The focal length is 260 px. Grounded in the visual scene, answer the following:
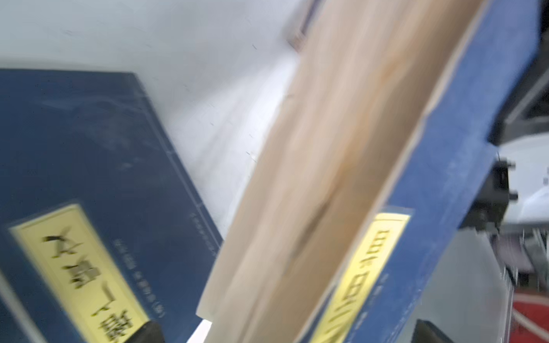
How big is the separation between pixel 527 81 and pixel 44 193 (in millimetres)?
240

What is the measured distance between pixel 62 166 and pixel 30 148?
16 millimetres

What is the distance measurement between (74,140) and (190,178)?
8.4cm

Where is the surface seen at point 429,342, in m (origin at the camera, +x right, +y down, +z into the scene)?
(0.049, 0.051, 0.078)

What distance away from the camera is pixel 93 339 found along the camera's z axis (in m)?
0.145

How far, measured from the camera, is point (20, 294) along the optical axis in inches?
5.23

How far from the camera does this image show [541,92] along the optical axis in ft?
0.352

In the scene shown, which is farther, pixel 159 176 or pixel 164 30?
pixel 164 30

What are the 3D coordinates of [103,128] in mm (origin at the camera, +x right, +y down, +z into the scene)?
(-115, -26, 181)

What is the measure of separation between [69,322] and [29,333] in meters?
0.016

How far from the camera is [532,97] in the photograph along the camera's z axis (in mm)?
105

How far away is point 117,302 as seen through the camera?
15.8cm

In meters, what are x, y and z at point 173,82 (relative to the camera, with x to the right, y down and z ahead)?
(-0.093, -0.077, 0.249)

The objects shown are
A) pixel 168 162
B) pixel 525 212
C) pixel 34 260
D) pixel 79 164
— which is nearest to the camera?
pixel 34 260

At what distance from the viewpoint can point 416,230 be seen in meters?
0.101

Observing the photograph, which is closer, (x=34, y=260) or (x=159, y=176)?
(x=34, y=260)

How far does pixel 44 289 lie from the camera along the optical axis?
13.8 cm

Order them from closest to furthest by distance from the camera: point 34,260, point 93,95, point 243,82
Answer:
point 34,260, point 93,95, point 243,82

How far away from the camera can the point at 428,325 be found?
0.274 ft

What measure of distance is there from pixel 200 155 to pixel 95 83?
3.66 inches

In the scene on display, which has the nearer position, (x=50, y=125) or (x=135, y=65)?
(x=50, y=125)

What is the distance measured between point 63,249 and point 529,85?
0.782 ft

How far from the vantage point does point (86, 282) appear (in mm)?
150
